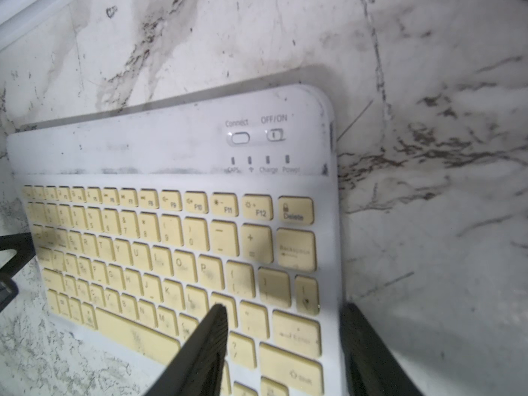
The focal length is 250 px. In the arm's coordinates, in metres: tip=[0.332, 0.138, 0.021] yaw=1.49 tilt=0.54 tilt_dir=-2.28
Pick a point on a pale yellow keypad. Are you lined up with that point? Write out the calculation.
Pale yellow keypad: at (255, 203)
Spot straight below the gripper: (291, 315)
Offset right in the image ≈ -0.016 m
Offset up in the image ≈ 0.041 m
Image right, in the arm's axes = (cos(yaw), sin(yaw)) = (cos(1.49), sin(1.49)) = (0.081, 0.997)
Image up, in the arm's axes = (-sin(yaw), cos(yaw)) = (-0.997, 0.081)
Move = offset right * image right + offset up * image up = -0.016 * (0.081, 0.997) + 0.041 * (-0.997, 0.081) = (-0.042, -0.013) m
New position = tip + move = (0.332, 0.138) + (-0.042, -0.013) = (0.290, 0.125) m
Length of the move = sqrt((-0.042)^2 + (-0.013)^2) = 0.044 m
Lined up (within 0.02 m)? 0.044 >= 0.02, so no
